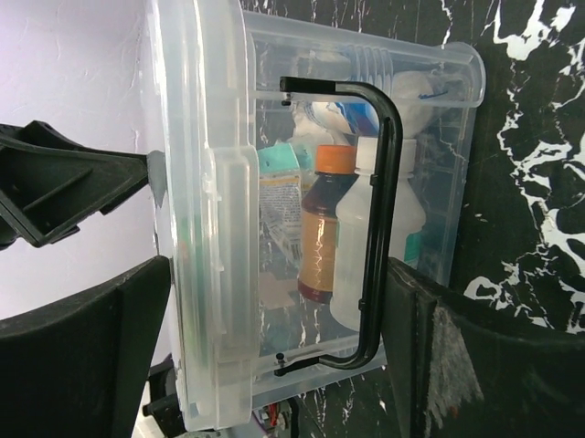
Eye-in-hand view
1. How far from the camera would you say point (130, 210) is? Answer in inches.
26.2 in
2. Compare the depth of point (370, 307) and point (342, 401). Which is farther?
Point (342, 401)
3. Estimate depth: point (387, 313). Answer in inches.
5.1 in
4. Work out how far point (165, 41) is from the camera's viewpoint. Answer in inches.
3.9 in
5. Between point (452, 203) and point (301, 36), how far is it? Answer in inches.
4.2 in
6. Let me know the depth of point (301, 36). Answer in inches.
4.6 in
